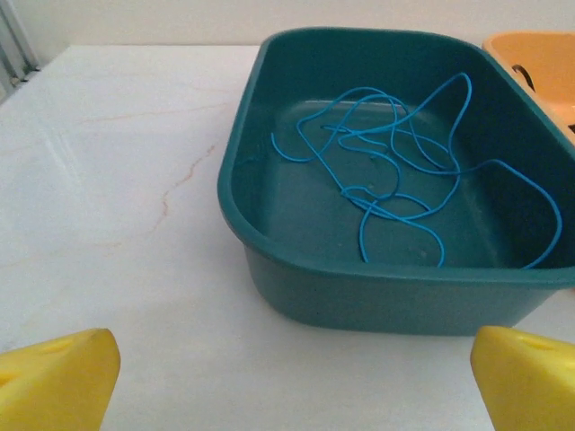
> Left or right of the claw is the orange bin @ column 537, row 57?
Should be right.
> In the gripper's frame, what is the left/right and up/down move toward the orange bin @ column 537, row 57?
Move 21.0 centimeters to the right and 6.4 centimeters up.
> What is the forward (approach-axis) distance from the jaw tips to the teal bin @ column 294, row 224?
12.3 centimeters ahead.
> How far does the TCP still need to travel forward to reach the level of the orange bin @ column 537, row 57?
That'd be 26.0 centimeters.
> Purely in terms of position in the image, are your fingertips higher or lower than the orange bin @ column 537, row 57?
In the image, the fingertips appear lower than the orange bin @ column 537, row 57.
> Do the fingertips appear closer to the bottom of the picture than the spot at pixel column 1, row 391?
No.
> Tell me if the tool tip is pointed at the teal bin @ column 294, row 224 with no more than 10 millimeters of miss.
No.
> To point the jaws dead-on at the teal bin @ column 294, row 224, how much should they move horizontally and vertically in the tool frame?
The in-plane displacement from the gripper axis to the teal bin @ column 294, row 224 amounts to 0.1 centimeters to the right and 2.6 centimeters down.
